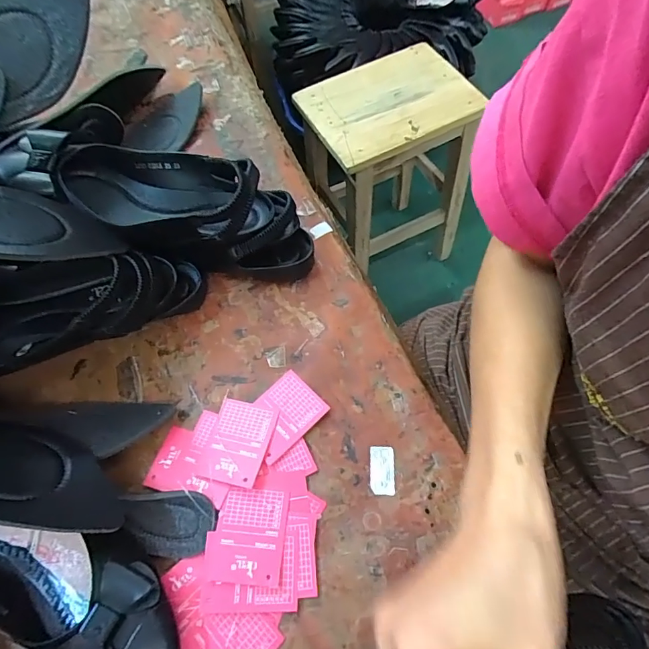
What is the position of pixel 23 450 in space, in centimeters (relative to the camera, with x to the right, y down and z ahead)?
(-23.1, 9.6, 34.2)

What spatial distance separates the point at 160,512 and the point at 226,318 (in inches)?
7.50

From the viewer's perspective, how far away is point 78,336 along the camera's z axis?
0.395 meters

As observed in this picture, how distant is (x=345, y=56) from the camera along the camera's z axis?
113.2 centimetres

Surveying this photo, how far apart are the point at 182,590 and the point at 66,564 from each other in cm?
9.6

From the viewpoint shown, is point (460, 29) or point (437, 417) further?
point (460, 29)

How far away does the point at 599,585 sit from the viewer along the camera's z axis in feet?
1.226

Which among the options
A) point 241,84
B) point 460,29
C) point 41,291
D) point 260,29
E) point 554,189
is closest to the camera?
point 554,189

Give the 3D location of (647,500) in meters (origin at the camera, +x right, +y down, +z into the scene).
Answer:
(0.193, 0.105, 0.266)

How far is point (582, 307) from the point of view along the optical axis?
244 mm

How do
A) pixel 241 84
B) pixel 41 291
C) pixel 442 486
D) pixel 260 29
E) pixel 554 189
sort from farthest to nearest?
1. pixel 260 29
2. pixel 241 84
3. pixel 41 291
4. pixel 442 486
5. pixel 554 189

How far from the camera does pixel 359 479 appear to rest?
38.7cm

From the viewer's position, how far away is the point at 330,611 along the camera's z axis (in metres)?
0.343

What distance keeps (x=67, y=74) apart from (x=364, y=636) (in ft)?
1.700

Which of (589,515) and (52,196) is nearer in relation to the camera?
(589,515)

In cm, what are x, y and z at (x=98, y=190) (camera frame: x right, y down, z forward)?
(-22.6, -13.4, 44.5)

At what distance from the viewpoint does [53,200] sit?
1.275ft

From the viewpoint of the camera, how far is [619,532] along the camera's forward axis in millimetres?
344

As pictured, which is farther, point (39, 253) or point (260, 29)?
point (260, 29)

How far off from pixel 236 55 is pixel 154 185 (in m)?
0.362

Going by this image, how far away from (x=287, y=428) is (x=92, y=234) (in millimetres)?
239

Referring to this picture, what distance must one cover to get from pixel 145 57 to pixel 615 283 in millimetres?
682

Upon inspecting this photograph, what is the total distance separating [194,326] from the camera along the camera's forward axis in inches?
18.19
